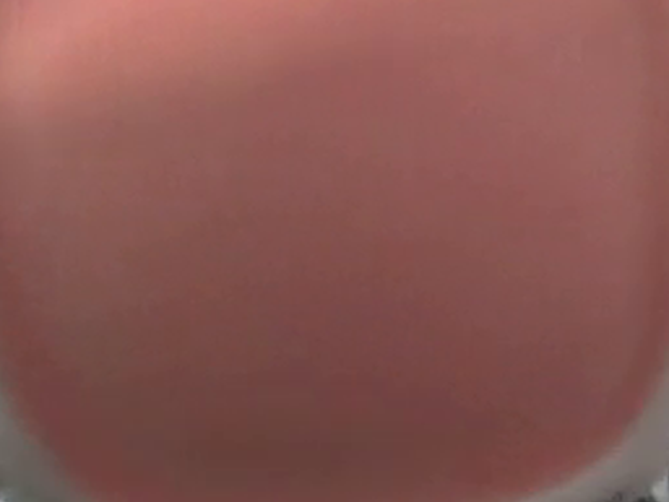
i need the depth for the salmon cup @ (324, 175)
3.1 in.

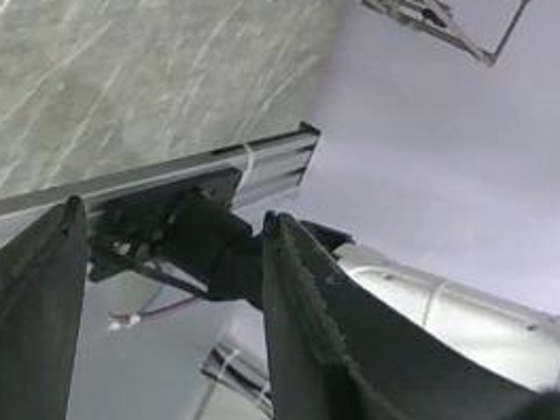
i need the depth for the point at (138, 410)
35.4 in.

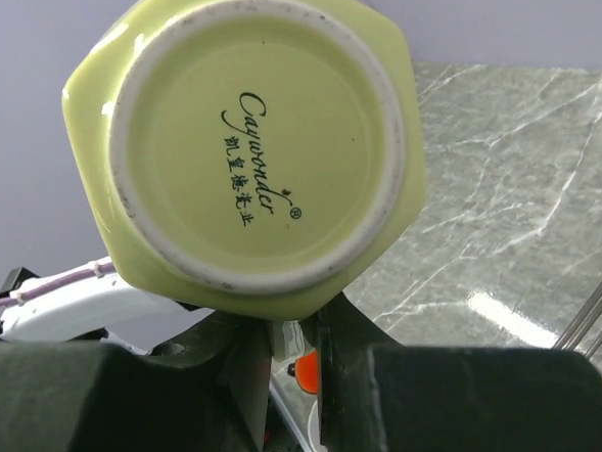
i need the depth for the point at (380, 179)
3.2 in.

